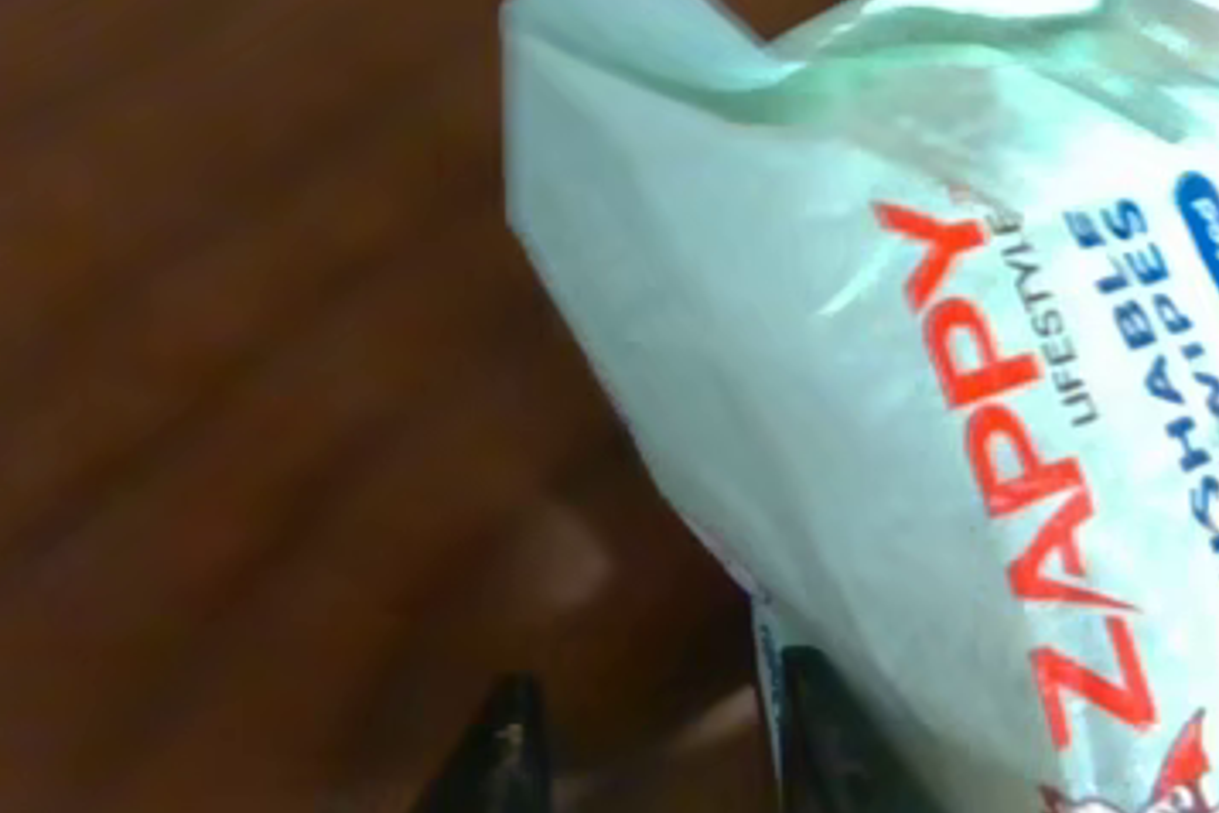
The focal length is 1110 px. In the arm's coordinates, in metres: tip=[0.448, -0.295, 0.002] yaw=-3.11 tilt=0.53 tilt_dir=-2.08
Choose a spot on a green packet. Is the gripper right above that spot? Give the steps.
Green packet: pixel (927, 237)
Where the gripper would land: (607, 731)
Gap right in the picture ≈ 0.013 m
Gap up in the picture ≈ 0.043 m
Picture right, in the arm's axes = (cos(yaw), sin(yaw)) = (cos(-3.11), sin(-3.11)) = (-1.000, -0.032)
Picture up, in the arm's axes = (-sin(yaw), cos(yaw)) = (0.032, -1.000)
Move = gap right × picture right + gap up × picture up = 0.013 × (-1.000, -0.032) + 0.043 × (0.032, -1.000) = (-0.012, -0.043) m
Goal = tip + move = (0.448, -0.295) + (-0.012, -0.043) = (0.436, -0.338) m
Length of the move = √((-0.012)² + (-0.043)²) = 0.045 m
Lined up (within 0.02 m)? 0.045 ≥ 0.02, so no
